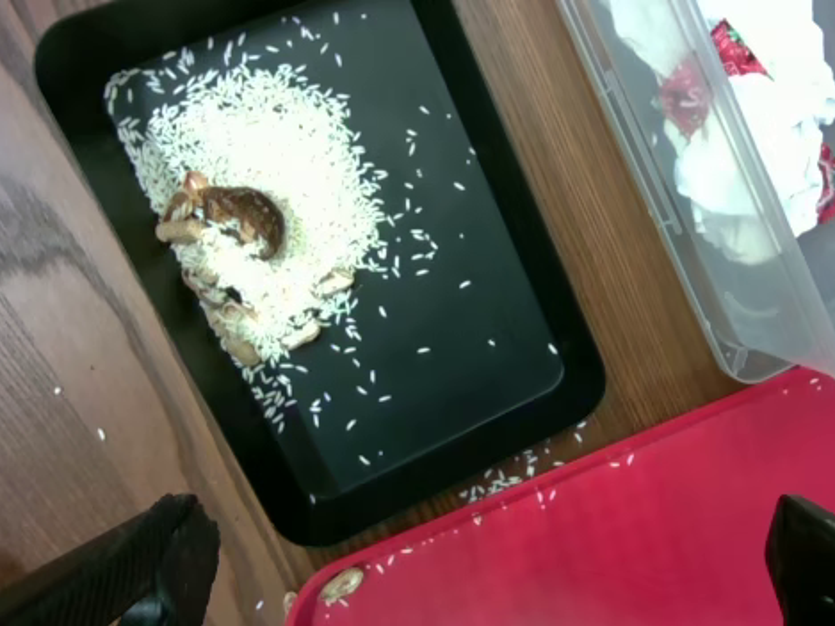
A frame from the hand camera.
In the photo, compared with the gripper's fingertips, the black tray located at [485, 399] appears higher.
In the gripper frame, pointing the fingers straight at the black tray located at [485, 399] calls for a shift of 0.004 m to the left and 0.118 m down.
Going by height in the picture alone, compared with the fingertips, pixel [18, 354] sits higher.
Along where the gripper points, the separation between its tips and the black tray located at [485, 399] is 0.214 m.
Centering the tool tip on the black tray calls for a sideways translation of 0.004 m to the left.
